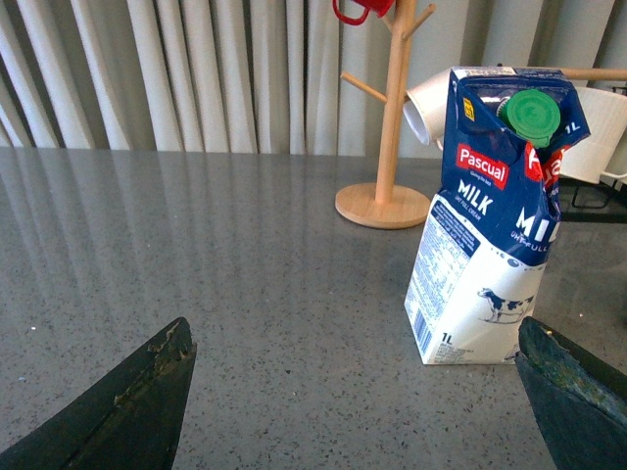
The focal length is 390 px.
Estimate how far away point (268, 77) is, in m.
0.646
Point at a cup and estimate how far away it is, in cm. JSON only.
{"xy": [584, 161], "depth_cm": 44.5}
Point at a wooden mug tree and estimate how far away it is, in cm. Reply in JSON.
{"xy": [382, 205], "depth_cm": 50.9}
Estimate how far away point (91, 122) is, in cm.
72.2
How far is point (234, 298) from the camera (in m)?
0.355
